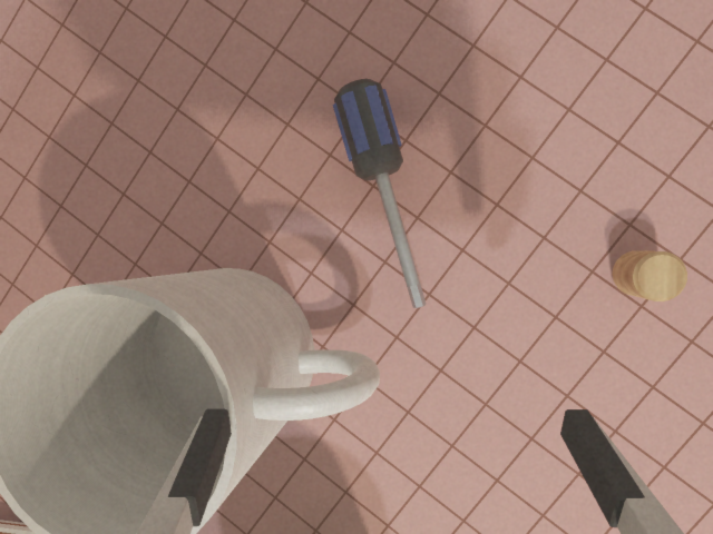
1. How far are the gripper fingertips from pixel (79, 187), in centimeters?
21 cm.
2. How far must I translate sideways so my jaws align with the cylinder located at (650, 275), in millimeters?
Right by 102 mm.
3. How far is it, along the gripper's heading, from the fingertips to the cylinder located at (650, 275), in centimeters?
6 cm.
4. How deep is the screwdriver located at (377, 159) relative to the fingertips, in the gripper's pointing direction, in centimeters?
10 cm.
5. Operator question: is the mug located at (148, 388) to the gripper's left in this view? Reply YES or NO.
YES.
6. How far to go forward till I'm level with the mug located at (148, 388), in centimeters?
8 cm.
